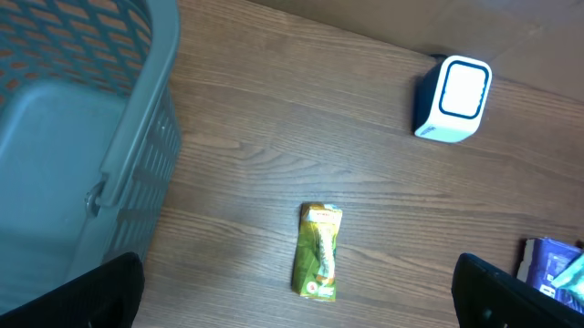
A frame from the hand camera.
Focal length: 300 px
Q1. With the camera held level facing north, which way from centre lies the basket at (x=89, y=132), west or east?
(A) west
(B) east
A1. (A) west

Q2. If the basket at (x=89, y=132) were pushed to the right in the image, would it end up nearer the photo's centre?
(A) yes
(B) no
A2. (A) yes

